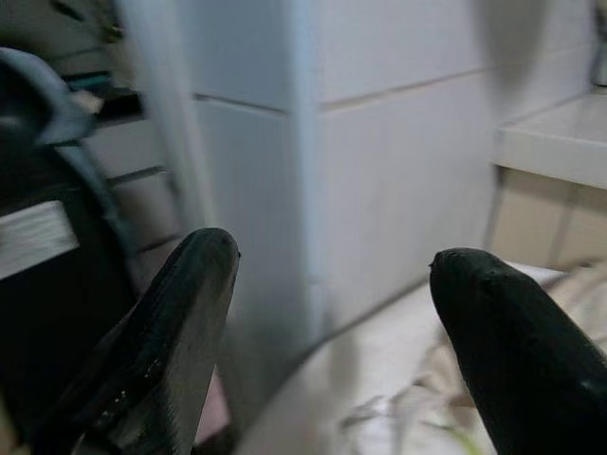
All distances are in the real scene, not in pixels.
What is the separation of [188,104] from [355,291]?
0.599 feet

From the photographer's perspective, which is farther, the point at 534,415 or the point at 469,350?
the point at 469,350

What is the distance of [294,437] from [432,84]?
224 millimetres

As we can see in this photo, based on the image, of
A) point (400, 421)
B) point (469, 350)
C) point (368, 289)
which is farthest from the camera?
point (368, 289)

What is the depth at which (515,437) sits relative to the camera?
67mm

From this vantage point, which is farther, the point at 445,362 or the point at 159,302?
the point at 445,362

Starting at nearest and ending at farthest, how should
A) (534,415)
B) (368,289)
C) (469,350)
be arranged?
(534,415) < (469,350) < (368,289)

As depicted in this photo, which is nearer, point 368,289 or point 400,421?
point 400,421

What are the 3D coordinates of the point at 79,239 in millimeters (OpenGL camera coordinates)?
(-200, -14, -343)

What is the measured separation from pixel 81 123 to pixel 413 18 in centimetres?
28.2

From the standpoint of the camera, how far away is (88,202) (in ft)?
1.126

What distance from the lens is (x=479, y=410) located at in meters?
0.081

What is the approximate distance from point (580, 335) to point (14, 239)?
0.367 metres

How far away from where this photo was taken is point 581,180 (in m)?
0.310

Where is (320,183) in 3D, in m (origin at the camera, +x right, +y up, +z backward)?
(0.010, 0.022, -0.214)

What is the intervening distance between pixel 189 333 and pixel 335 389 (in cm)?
17.3

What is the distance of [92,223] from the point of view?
0.350 meters

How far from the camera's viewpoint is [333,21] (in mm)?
179

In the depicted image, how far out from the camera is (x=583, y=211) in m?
0.322

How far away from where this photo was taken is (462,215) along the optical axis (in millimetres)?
343

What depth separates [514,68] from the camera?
0.310 metres

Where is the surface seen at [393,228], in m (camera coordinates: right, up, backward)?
(0.066, -0.004, -0.278)
